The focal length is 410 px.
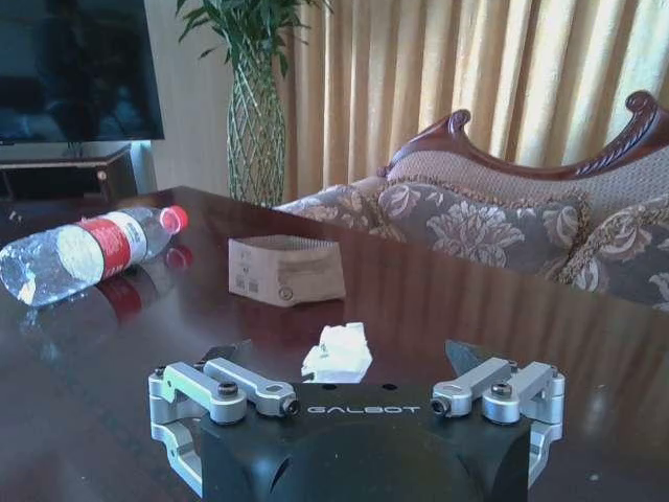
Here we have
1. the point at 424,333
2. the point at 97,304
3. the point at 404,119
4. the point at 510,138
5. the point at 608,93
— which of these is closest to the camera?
the point at 424,333

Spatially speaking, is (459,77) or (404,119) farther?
(404,119)

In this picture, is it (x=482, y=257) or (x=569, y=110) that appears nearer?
(x=482, y=257)

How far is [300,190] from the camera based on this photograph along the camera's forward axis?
9.412ft

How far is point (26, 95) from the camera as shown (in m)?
2.005

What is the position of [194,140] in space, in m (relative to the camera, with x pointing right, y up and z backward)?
(-0.897, 0.749, -2.705)

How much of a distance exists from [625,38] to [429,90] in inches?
33.11

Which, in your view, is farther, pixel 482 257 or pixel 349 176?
pixel 349 176

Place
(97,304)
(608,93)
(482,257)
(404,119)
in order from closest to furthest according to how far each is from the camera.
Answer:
(97,304) → (482,257) → (608,93) → (404,119)

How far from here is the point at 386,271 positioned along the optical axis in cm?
43.9

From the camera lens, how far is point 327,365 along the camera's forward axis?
0.255 metres

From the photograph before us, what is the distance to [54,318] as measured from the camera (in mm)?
357

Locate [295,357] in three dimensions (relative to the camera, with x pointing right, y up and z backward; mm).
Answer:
(-26, -78, -307)

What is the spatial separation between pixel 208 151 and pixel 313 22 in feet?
3.507

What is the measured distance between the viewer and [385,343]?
0.319 metres

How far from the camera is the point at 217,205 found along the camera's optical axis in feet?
2.200

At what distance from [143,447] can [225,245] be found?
300 mm

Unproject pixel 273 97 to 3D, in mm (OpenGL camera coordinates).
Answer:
(-280, 766, -2007)

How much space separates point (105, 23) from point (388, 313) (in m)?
2.339

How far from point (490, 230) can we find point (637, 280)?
414mm

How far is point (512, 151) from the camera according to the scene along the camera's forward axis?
1.983m

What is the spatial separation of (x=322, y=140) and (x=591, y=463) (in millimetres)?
2563

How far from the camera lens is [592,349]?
309 millimetres
